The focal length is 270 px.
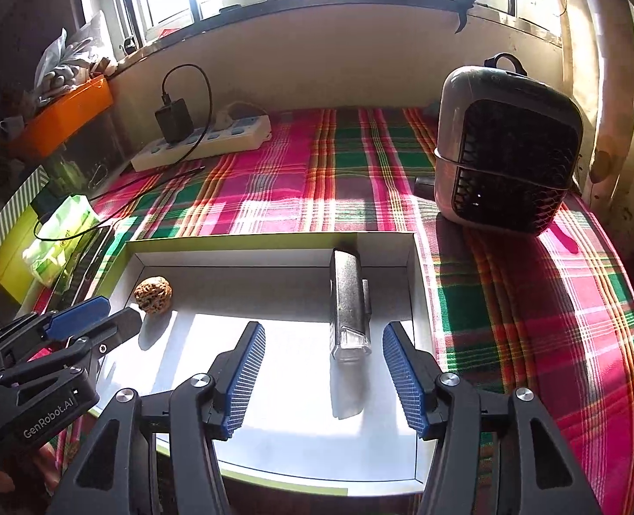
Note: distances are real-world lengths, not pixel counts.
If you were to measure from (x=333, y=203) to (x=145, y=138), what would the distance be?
1.633ft

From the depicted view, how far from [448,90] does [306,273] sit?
166mm

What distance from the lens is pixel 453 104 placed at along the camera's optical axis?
0.14 m

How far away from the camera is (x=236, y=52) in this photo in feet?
1.14

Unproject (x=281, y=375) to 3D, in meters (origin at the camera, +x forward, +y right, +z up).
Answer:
(0.148, -0.021, -0.070)

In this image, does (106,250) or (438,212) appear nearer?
(438,212)

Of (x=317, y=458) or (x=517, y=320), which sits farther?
(x=517, y=320)

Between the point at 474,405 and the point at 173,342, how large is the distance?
7.32 inches

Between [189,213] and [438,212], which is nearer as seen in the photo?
[438,212]

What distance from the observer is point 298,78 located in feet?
1.25

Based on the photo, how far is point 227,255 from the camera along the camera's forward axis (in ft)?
0.64

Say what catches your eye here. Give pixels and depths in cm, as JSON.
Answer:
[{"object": "small fan heater", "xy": [504, 151], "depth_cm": 13.7}]

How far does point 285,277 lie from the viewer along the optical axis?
0.19 m

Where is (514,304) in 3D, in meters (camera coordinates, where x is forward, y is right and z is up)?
(0.154, 0.143, -0.034)

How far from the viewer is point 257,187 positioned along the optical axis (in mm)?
273

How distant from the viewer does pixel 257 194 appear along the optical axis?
0.27 metres

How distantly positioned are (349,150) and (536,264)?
9.64 inches

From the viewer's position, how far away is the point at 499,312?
152 millimetres
